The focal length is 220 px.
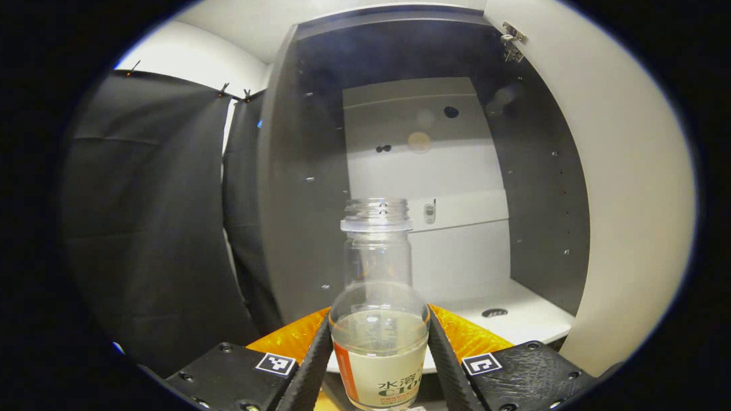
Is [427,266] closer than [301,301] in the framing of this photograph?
No

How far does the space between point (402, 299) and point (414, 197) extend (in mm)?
364

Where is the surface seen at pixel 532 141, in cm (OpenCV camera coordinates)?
(26.9, -12.5, 25.6)

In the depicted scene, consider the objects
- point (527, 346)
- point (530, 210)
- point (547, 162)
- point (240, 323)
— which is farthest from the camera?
point (240, 323)

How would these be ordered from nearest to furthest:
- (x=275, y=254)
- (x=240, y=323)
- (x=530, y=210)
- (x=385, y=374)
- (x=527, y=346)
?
1. (x=527, y=346)
2. (x=385, y=374)
3. (x=275, y=254)
4. (x=530, y=210)
5. (x=240, y=323)

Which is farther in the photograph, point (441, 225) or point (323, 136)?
point (441, 225)

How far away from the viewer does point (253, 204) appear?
0.723m

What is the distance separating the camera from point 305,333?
96 millimetres

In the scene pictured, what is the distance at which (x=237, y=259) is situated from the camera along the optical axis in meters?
0.721

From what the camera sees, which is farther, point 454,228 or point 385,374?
point 454,228

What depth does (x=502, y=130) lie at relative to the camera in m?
0.354

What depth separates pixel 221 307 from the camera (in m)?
0.605

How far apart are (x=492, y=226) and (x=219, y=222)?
0.912 metres

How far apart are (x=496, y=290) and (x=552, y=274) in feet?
0.485

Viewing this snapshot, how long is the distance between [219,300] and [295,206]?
29.17 inches

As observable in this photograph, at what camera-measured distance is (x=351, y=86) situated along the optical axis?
488 millimetres

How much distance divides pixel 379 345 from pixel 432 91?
1.891 ft

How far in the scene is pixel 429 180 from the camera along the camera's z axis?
1.450ft

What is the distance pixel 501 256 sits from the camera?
39.6 cm

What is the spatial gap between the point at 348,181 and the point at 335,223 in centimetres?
15.2

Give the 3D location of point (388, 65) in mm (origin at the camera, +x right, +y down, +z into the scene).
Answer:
(41, -358, 383)

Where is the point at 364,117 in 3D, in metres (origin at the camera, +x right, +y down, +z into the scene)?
(-0.007, -0.245, 0.486)

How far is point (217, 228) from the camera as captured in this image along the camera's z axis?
0.693m
